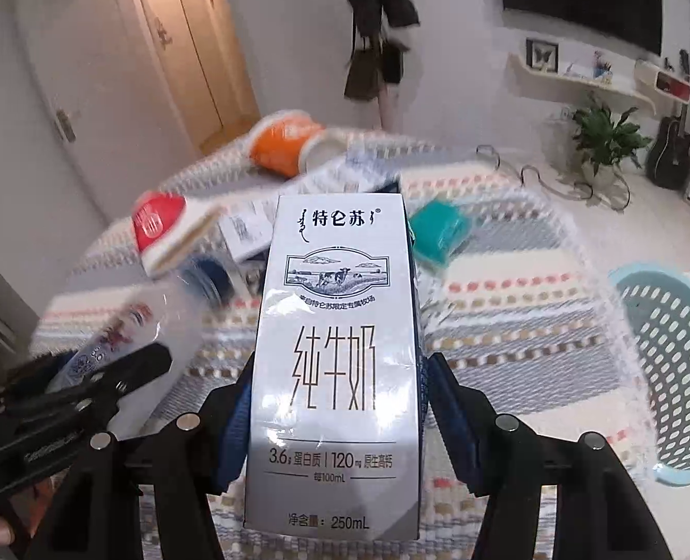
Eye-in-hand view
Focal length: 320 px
Less than 300 millimetres from the camera: is that where point (605, 379) is? (Y/N)
Y.
Depth to point (277, 391), please. Tell me briefly.
Somewhere near 85 millimetres.
depth from camera for point (485, 145)
Tell me briefly.
1577 millimetres from the camera.
